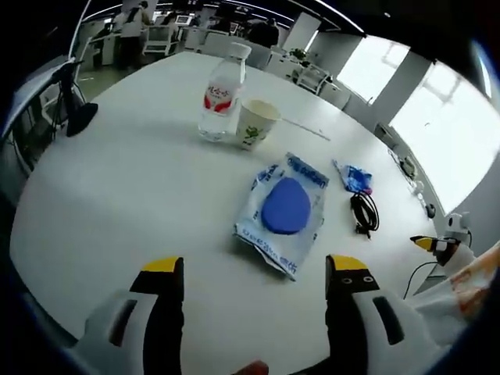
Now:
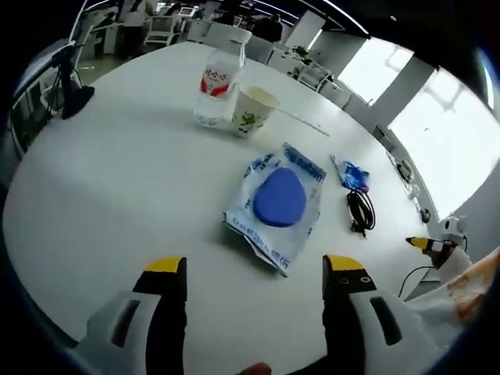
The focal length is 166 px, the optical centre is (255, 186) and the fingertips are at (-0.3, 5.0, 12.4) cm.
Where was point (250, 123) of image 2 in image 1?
[253, 136]
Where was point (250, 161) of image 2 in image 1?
[255, 173]
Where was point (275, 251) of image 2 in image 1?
[283, 257]
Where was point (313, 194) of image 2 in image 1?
[317, 201]
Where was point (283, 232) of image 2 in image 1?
[290, 239]
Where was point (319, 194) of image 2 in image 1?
[322, 200]
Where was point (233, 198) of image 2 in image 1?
[242, 211]
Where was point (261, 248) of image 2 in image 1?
[270, 255]
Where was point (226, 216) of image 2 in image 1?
[236, 229]
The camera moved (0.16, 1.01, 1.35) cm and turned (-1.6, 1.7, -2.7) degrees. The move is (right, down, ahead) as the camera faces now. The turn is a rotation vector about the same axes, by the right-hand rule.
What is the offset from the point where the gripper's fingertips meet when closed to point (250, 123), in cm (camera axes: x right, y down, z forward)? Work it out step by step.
Match in image 1: (253, 136)
Lens distortion: small
Corrected for the turn = (253, 136) rotated by (1.6, -1.7, 2.7) degrees = (251, 131)
Disparity in y = 131 − 123 = 8 px, too small to triangulate
Depth by eye ≈ 25.9 cm
Right of the camera ≈ -0.8 cm
Down from the camera ≈ -10.4 cm
From the fingertips = (right, down, depth) − fingertips = (-0.8, -10.4, 25.9) − (-0.3, 5.0, 12.4) = (-0.5, -15.4, 13.5) cm
Would closing now pinch that exact spot? no
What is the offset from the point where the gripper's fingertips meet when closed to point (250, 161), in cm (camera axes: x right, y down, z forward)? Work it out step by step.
Match in image 1: (255, 173)
Lens distortion: small
Corrected for the turn = (255, 173) rotated by (1.6, -1.7, 2.7) degrees = (251, 168)
Disparity in y = 168 − 161 = 7 px, too small to triangulate
Depth by eye ≈ 26.7 cm
Right of the camera = (x − centre x) × depth / focal length = (250 − 255) × 26.7 / 166 = -0.8 cm
Down from the camera = (y − centre y) × depth / focal length = (161 − 186) × 26.7 / 166 = -4.0 cm
From the fingertips = (right, down, depth) − fingertips = (-0.8, -4.0, 26.7) − (-0.3, 5.0, 12.4) = (-0.5, -9.0, 14.3) cm
Would closing now pinch that exact spot? no
